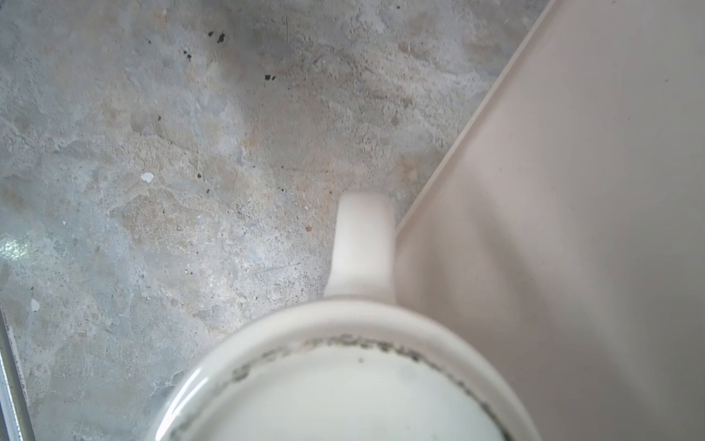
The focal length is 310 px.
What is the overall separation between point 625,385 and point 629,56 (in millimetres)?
180

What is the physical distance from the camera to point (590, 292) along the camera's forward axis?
17.5 centimetres

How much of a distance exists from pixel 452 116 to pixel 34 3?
35.0 cm

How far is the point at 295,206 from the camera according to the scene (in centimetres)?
20.6

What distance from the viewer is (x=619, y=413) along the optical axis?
0.161 m

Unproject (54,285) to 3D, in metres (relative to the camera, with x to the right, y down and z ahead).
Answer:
(-0.209, 0.042, 0.211)

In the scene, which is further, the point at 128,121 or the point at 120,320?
the point at 128,121

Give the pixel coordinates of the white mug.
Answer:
(347, 437)

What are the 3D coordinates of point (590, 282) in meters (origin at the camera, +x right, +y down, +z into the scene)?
(0.133, 0.033, 0.176)

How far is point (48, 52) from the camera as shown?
257 mm

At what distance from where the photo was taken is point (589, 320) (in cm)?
17.2

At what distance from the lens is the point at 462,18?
22.3cm

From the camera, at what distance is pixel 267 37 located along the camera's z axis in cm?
23.8

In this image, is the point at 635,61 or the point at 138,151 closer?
the point at 635,61

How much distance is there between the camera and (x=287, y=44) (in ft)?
0.770

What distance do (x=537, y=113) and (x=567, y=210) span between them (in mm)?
59

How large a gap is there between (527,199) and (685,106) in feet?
0.336
